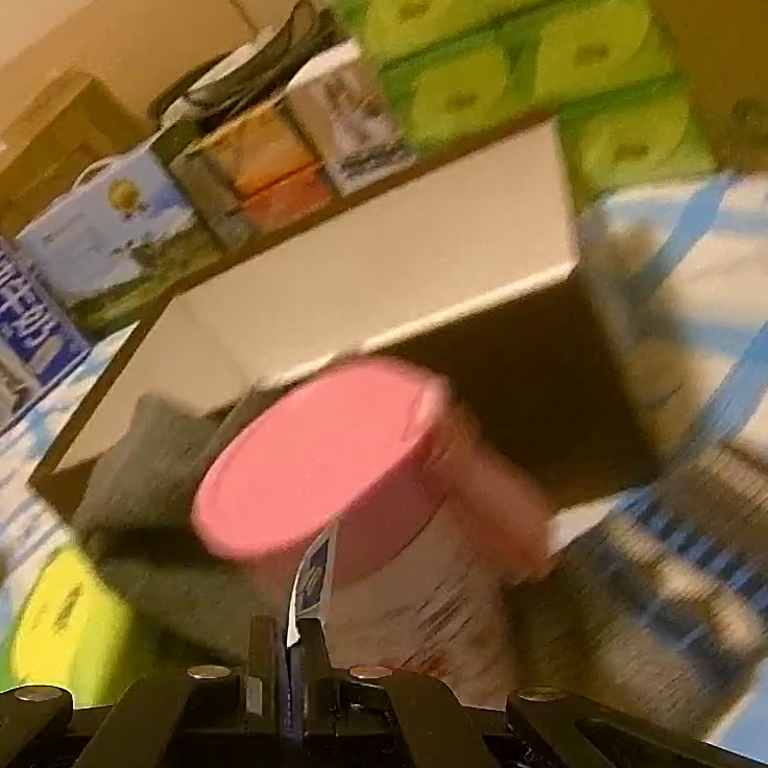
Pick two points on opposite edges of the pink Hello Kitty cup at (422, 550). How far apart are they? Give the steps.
Actual span ≈ 12.3 cm
Edge pixels: (266, 410), (507, 627)
Apparent span = √((507 − 266)² + (627 − 410)²) = 324 px
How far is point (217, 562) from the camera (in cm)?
34.4
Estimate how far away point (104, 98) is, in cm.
156.0
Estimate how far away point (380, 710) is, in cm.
9.5
